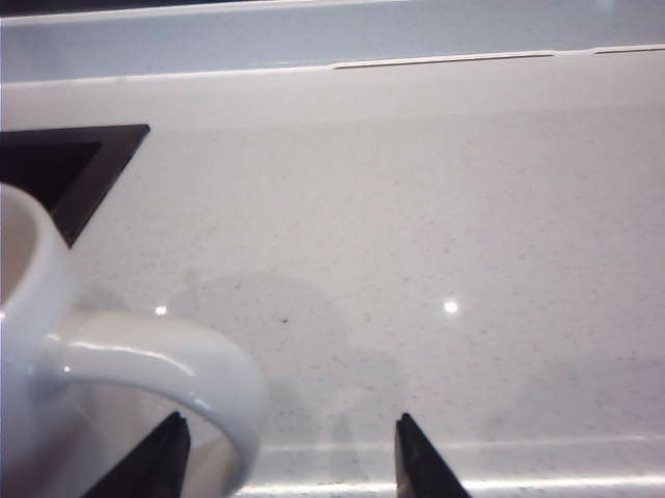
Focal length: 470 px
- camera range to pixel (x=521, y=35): 41 cm
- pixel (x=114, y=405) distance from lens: 16 cm
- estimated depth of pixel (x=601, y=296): 20 cm
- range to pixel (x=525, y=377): 17 cm
